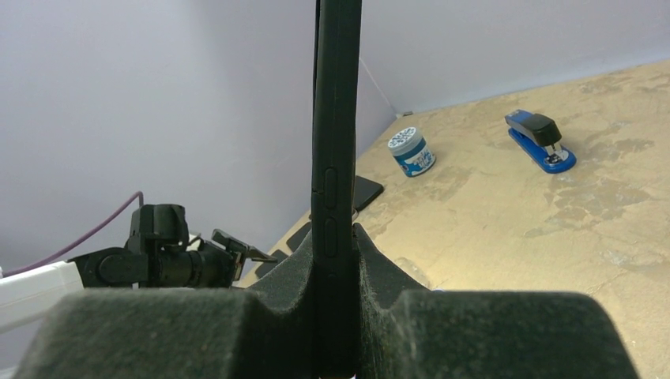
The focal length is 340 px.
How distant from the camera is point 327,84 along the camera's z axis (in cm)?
9.6

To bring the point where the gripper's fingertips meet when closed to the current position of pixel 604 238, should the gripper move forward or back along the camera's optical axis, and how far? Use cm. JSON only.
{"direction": "forward", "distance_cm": 16.9}

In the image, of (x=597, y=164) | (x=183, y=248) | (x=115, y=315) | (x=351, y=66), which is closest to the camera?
(x=115, y=315)

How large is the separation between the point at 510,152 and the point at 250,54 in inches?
23.01

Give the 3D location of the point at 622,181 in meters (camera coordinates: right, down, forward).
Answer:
(0.293, -0.015, 0.353)

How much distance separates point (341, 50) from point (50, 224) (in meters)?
0.738

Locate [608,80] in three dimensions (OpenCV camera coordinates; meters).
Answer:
(0.391, -0.167, 0.496)

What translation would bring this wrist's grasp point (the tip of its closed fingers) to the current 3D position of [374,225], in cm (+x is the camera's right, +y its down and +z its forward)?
(5.8, 3.6, 43.5)

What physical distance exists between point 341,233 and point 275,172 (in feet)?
2.407

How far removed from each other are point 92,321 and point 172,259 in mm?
510

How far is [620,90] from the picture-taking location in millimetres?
466

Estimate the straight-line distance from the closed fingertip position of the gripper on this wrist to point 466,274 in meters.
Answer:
0.286

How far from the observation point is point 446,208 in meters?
0.503

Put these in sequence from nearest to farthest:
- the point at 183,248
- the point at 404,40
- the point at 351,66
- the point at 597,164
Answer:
the point at 351,66, the point at 597,164, the point at 183,248, the point at 404,40

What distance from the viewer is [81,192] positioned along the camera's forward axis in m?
0.628

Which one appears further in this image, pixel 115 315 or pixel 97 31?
pixel 97 31

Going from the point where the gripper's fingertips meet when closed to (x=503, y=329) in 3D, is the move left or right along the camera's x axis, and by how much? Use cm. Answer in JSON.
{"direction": "right", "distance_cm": 1.7}

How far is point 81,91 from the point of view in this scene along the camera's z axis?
620 mm

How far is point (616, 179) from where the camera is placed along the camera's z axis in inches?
14.13

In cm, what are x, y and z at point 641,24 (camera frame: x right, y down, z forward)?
(41.8, -23.8, 47.4)

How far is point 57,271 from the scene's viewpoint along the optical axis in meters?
0.383

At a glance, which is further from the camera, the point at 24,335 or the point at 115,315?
the point at 24,335

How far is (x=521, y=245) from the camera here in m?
0.370

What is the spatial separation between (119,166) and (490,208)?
660 millimetres

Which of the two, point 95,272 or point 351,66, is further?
point 95,272

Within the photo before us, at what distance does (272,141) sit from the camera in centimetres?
80.6

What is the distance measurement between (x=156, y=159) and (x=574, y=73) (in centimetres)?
78.6
